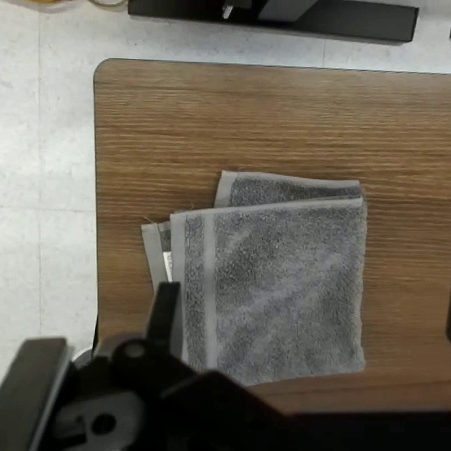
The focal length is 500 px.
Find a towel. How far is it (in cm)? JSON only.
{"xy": [269, 248], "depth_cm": 41.1}
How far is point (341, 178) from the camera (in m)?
0.431
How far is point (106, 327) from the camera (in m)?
0.449
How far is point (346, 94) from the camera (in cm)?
41.4
